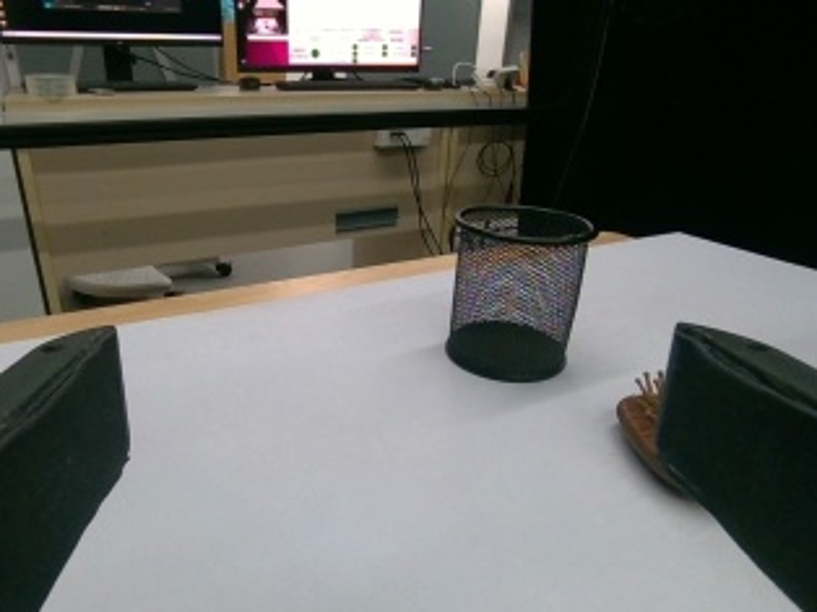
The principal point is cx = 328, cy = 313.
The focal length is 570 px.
quick one: x, y, z of the monitor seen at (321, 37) from the camera in centimeters? axes x right, y down, z forward. -2.5, -85.2, 174.7
In the camera's frame, with x right, y down, z forward, what is the (x, y, z) position of the cup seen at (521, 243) in centimeters? 11.4, -4.1, 33.4
